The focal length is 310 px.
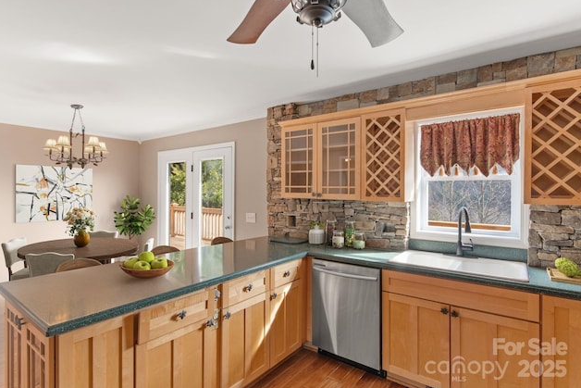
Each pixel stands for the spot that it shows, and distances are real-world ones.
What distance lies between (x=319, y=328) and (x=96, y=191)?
4.57 metres

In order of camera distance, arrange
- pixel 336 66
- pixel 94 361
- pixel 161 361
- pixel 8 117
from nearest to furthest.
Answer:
pixel 94 361 → pixel 161 361 → pixel 336 66 → pixel 8 117

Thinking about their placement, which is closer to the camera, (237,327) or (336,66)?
(237,327)

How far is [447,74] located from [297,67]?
1290 millimetres

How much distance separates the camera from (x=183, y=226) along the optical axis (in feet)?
16.7

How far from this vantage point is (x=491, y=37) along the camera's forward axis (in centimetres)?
209

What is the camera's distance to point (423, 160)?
107 inches

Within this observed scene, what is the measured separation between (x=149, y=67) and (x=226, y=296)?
78.4 inches

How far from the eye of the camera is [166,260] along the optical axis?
1.93m

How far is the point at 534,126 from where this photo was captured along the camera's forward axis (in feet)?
6.84

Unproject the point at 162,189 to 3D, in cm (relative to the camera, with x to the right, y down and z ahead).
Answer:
(-224, -8, 543)

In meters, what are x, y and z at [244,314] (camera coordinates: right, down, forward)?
(-0.32, 0.84, 2.15)

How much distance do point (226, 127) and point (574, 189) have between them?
382cm

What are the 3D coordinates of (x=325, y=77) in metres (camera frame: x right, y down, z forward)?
(0.32, -1.08, 2.86)

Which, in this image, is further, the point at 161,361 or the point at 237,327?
the point at 237,327

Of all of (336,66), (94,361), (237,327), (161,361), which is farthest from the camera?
(336,66)

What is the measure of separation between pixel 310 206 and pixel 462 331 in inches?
72.7

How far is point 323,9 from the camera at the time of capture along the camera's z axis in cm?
108

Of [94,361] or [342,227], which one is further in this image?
[342,227]

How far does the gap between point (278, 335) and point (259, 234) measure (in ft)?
5.62

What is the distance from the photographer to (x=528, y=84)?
82.1 inches

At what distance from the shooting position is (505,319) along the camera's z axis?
1894mm

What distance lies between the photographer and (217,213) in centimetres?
457
